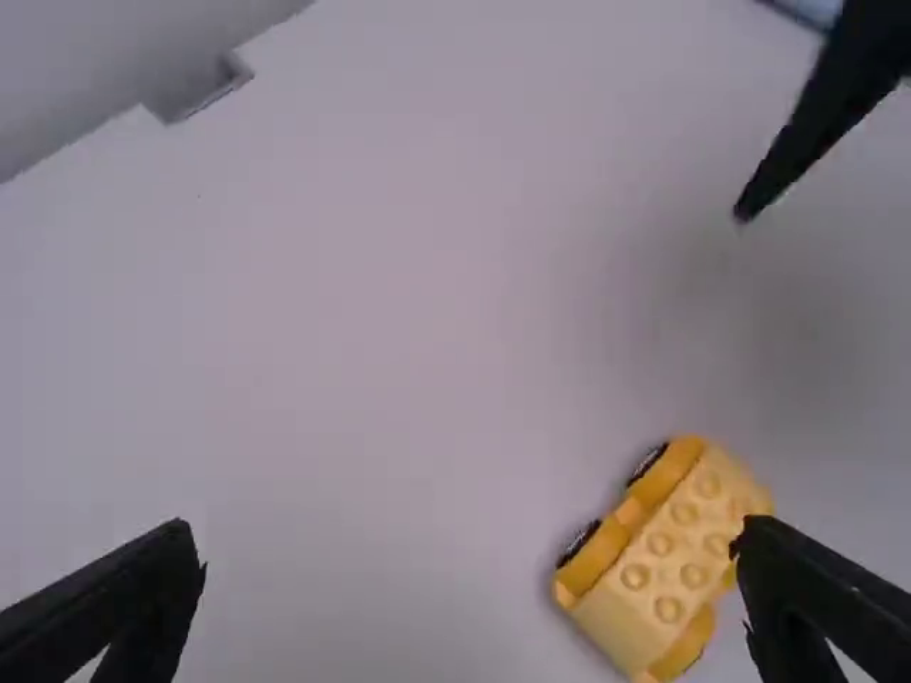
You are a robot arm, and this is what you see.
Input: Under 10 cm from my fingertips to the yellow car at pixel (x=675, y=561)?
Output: No
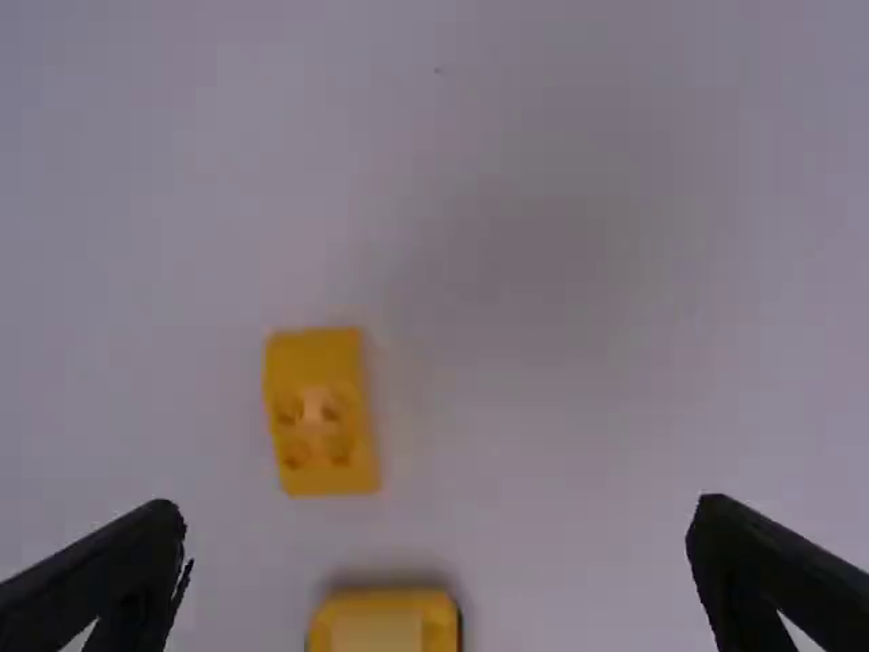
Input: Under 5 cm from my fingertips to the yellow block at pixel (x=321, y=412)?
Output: No
